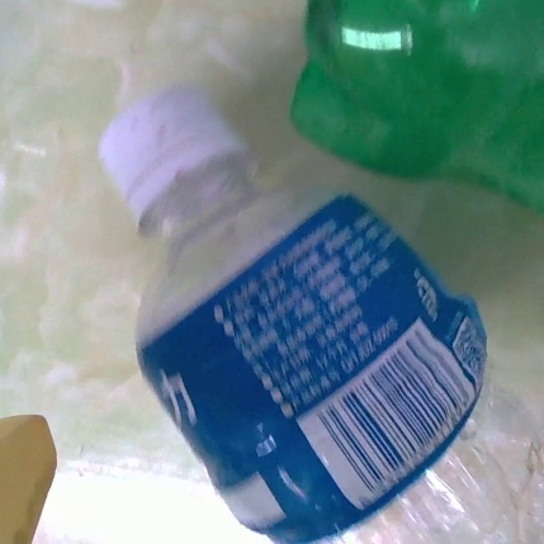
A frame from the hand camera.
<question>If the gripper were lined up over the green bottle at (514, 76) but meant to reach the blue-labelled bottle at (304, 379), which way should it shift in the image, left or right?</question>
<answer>left</answer>
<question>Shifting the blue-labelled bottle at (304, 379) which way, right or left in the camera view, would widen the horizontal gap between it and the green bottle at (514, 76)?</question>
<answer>left</answer>
